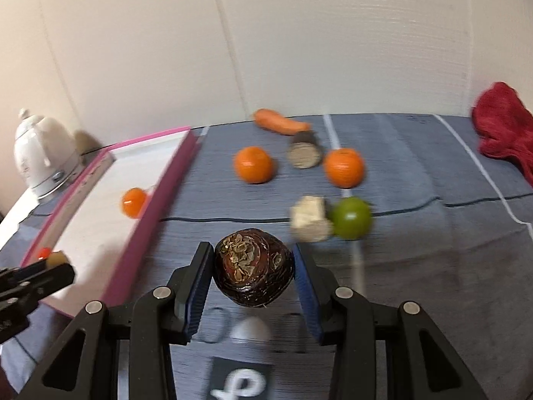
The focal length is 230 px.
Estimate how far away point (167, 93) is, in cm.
36.7
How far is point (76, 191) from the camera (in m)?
0.300
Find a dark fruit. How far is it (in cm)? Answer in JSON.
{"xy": [253, 268], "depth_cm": 10.4}
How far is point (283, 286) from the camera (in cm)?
10.9
